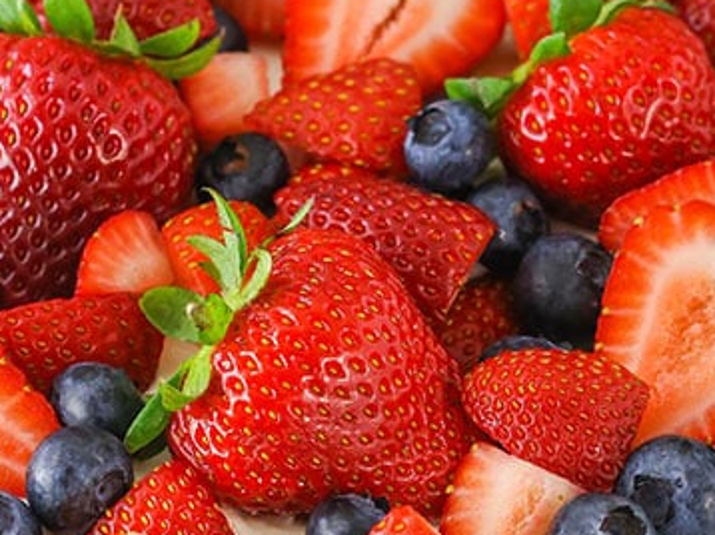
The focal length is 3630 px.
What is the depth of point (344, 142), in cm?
50.0
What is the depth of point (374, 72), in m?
0.505
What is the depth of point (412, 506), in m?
0.461
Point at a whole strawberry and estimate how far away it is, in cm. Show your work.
Position in the image: (308, 378)
Endpoints: (148, 294), (456, 458)
Apparent size = sqrt((456 - 148)^2 + (458 - 294)^2) = 349 px
Physical size ≈ 4.4 cm
Distance from the camera = focal length * physical size / apparent size = 3630 * 4.4 / 349 = 45.8 cm
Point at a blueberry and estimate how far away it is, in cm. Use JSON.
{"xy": [682, 498], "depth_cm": 45.3}
